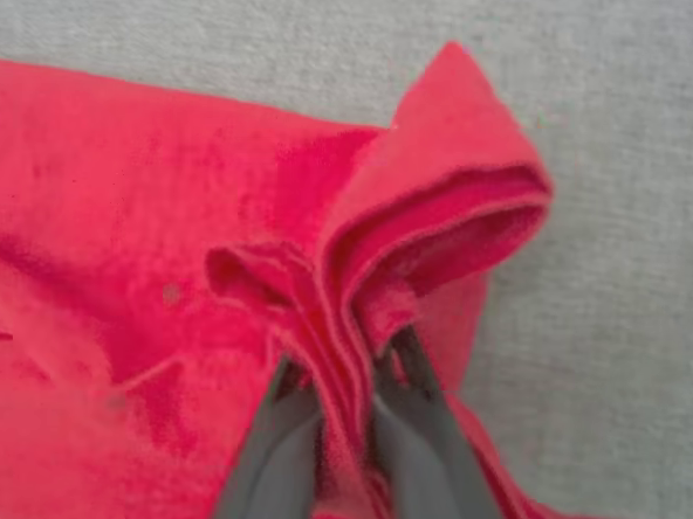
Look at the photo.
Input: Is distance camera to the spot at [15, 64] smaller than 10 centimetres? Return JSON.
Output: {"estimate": false}
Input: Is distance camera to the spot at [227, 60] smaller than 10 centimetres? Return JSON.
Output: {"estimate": false}
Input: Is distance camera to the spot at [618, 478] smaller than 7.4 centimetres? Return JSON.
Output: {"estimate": false}
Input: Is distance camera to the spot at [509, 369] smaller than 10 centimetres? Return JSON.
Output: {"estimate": false}
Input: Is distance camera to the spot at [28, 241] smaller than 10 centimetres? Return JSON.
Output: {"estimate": false}
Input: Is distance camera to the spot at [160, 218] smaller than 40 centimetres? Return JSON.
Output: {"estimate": true}
